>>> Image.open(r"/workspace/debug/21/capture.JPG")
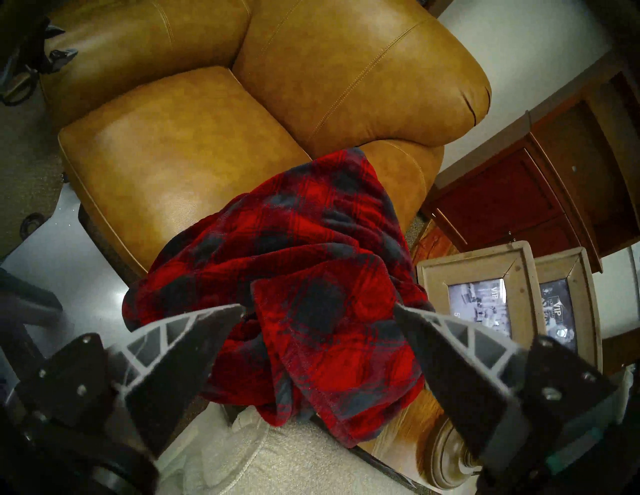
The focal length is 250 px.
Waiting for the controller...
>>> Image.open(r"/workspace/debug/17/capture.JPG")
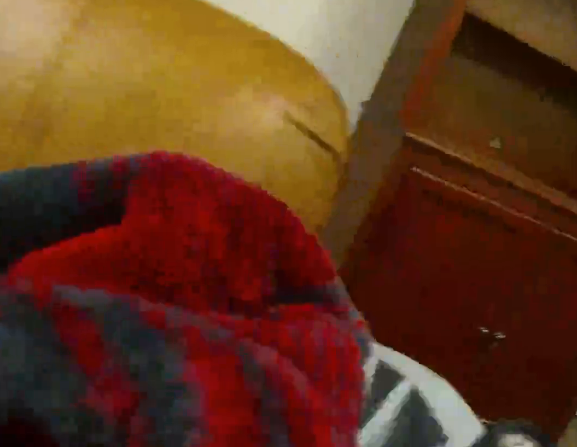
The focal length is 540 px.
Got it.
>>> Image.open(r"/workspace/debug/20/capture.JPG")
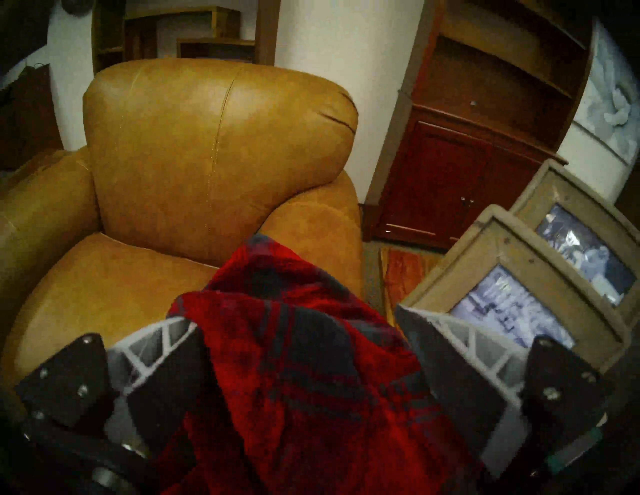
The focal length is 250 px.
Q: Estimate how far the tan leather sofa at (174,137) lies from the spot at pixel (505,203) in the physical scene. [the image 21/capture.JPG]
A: Approx. 149.2 cm
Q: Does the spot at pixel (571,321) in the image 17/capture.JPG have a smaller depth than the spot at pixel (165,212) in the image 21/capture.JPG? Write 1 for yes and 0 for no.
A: 0
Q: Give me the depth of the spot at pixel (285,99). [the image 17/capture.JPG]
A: Approx. 52.7 cm
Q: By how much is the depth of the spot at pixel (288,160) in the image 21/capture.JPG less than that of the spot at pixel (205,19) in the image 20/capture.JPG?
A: 43.8 cm
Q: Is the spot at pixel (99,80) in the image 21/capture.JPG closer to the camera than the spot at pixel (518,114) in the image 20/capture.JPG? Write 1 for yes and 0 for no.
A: 1
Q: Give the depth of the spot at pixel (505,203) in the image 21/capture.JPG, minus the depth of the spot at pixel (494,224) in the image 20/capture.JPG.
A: 83.8 cm
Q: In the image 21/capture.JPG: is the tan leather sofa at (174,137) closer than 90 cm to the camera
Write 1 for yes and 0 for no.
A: 1
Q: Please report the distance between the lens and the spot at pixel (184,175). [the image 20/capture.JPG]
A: Approx. 54.5 cm
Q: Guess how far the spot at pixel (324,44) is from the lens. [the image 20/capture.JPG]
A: Approx. 119.8 cm
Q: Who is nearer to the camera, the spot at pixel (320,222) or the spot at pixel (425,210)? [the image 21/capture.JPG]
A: The spot at pixel (320,222)
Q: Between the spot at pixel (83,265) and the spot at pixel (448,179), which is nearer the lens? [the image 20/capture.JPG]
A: The spot at pixel (83,265)
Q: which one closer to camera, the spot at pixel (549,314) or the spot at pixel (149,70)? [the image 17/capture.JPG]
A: The spot at pixel (149,70)
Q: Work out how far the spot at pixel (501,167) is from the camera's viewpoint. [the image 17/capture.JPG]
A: Approx. 138.0 cm
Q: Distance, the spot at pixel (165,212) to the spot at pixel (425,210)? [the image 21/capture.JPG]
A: Approx. 146.5 cm
